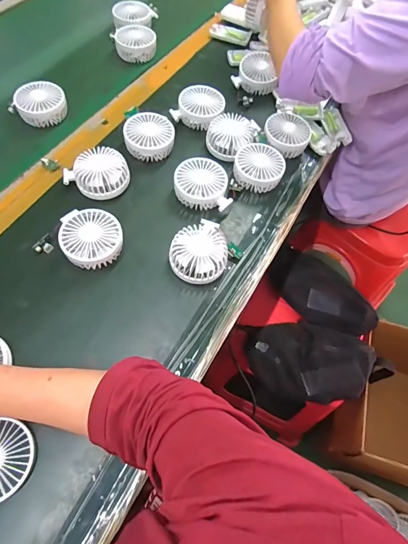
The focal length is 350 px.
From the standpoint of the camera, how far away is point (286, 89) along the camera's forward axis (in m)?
0.572

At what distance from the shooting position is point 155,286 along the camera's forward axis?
528 millimetres

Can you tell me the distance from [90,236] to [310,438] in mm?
943

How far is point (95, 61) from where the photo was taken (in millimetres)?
767

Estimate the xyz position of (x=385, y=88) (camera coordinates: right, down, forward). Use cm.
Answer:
(28.3, -28.8, 53.7)

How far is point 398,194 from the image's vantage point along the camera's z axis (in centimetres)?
75.8

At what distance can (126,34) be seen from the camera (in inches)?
29.29

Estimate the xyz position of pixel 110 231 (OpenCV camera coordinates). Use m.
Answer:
(-0.140, -0.061, 0.516)

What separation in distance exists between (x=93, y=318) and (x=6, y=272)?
0.149 m

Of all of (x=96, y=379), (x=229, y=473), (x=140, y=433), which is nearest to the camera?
(x=229, y=473)

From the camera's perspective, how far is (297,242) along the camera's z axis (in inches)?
42.69

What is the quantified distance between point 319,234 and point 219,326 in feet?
2.023

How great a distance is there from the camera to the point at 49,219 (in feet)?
1.809

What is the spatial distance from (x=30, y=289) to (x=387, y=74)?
618mm

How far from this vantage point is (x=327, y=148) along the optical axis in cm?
67.7

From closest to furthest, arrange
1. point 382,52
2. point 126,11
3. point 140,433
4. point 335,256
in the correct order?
point 140,433 < point 382,52 < point 126,11 < point 335,256

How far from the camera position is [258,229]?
0.595 meters

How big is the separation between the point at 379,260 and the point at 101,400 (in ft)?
2.684

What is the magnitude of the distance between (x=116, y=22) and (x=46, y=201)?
530mm

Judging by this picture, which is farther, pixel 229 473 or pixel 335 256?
pixel 335 256

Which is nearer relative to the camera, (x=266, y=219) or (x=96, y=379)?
(x=96, y=379)

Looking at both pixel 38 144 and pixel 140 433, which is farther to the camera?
pixel 38 144

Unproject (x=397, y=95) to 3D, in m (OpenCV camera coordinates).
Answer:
(0.339, -0.309, 0.601)
